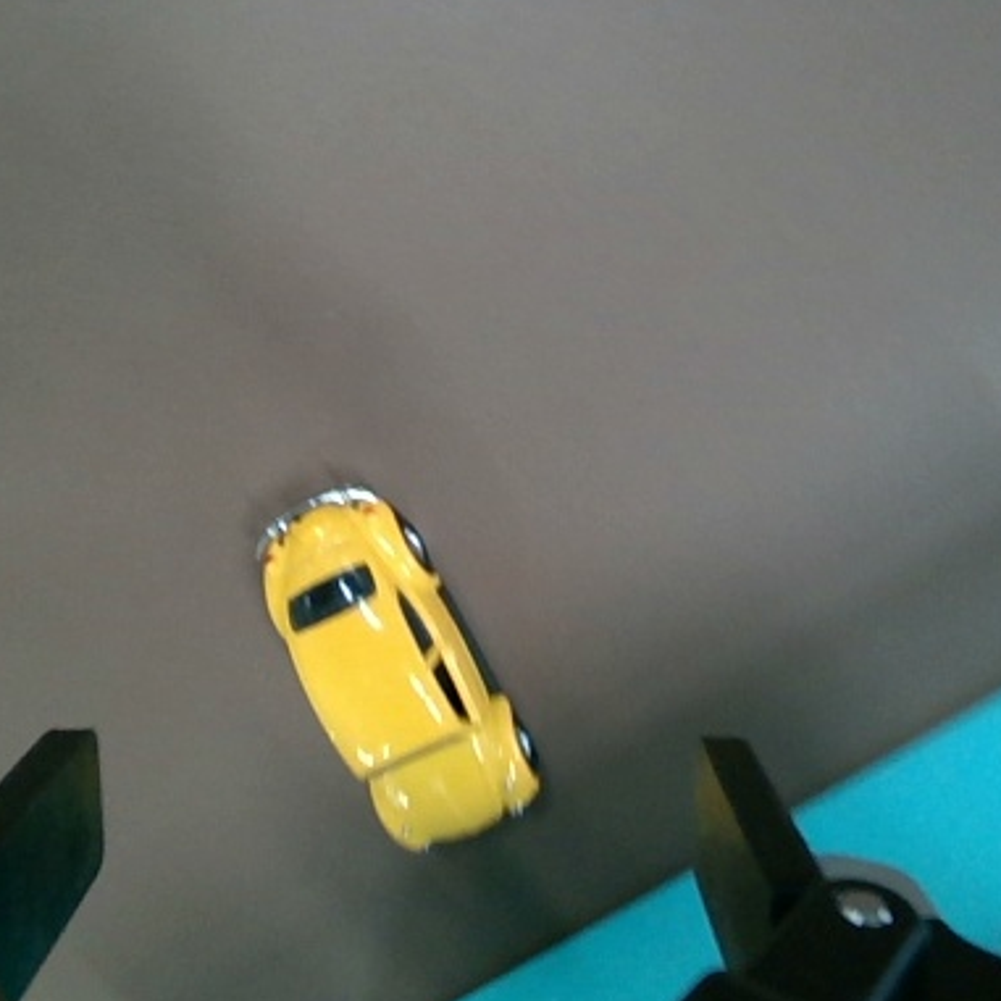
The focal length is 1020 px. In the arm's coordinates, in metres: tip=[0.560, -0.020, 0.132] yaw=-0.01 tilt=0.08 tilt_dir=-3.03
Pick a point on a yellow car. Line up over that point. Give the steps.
Yellow car: pixel (411, 708)
Going straight down, the gripper lands at: (467, 535)
Offset right in the image ≈ -0.014 m
Offset up in the image ≈ -0.040 m
Image right, in the arm's axes = (cos(yaw), sin(yaw)) = (cos(-0.01), sin(-0.01)) = (1.000, -0.010)
Image up, in the arm's axes = (-sin(yaw), cos(yaw)) = (0.010, 1.000)
Move = offset right × image right + offset up × image up = -0.014 × (1.000, -0.010) + (-0.040) × (0.010, 1.000) = (-0.014, -0.040) m
Goal = tip + move = (0.560, -0.020) + (-0.014, -0.040) = (0.546, -0.060) m
Length of the move = √((-0.014)² + (-0.040)²) = 0.042 m
Already lined up (within 0.02 m)? 0.042 ≥ 0.02, so no
